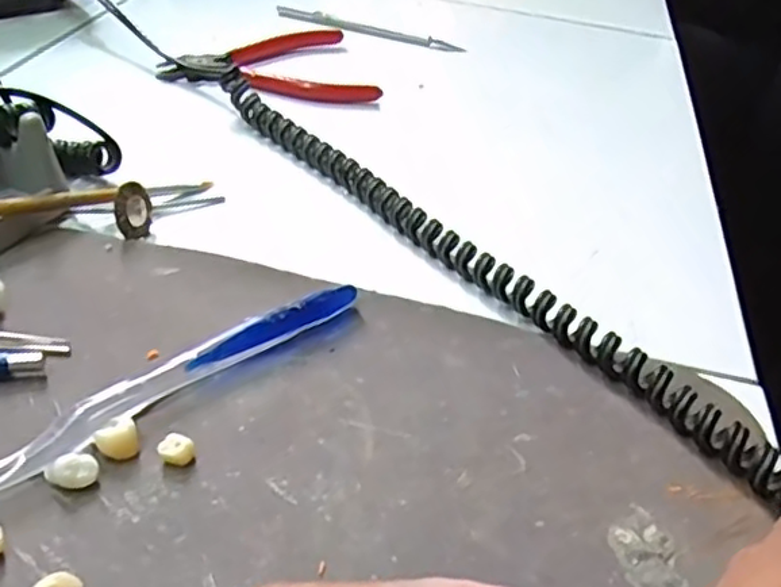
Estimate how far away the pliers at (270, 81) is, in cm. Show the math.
Opposite edges: (157, 74), (383, 93)
True size across the view ≈ 13.9 cm
Size in the image = √((383 − 157)² + (93 − 74)²) = 227 px
Focal length ≈ 770 px
Distance from the camera = focal length × true size ÷ size in the image = 770 × 13.9 ÷ 227 = 47.1 cm
